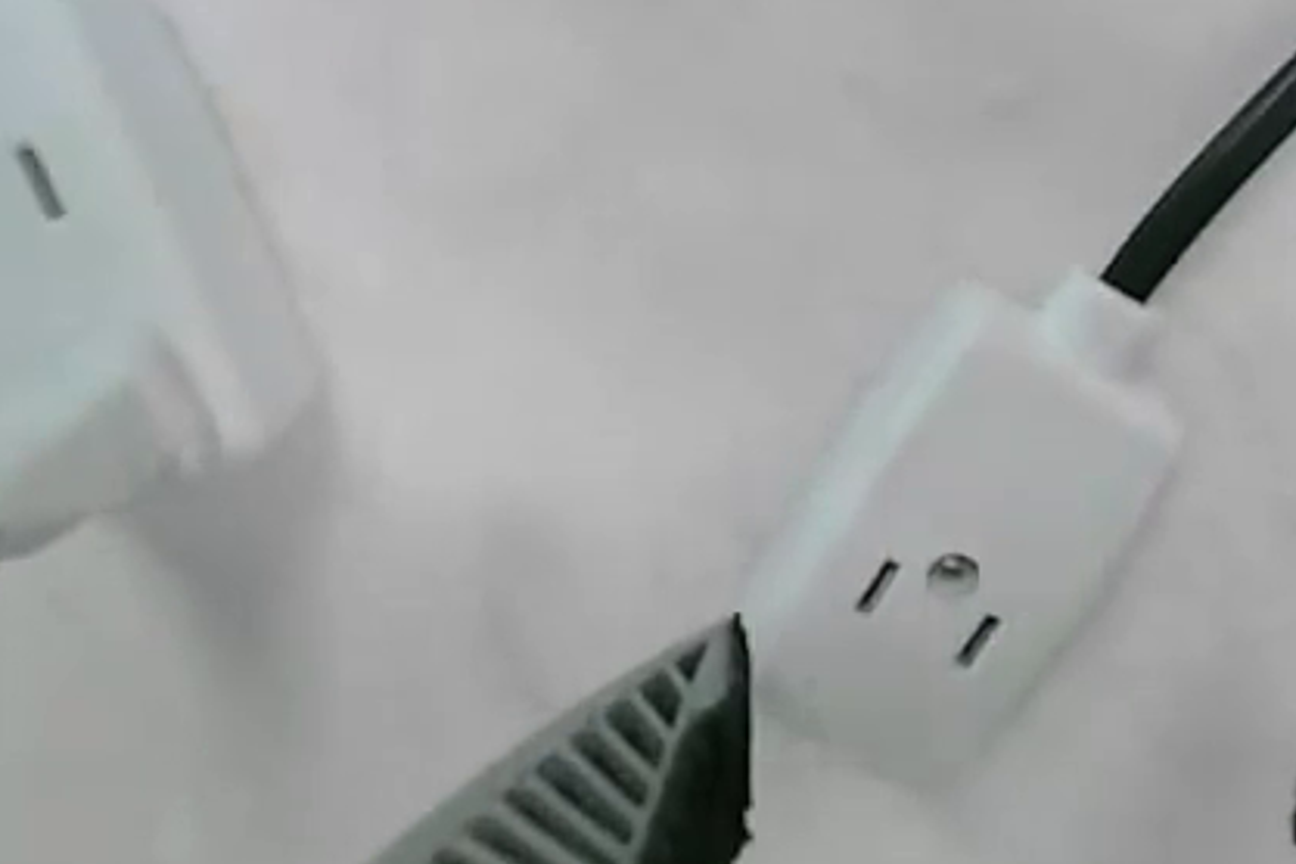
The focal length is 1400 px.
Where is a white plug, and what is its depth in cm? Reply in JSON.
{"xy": [971, 514], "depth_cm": 14.5}
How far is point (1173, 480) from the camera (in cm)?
15.7
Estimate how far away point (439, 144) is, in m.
0.146
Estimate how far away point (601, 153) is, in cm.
14.6
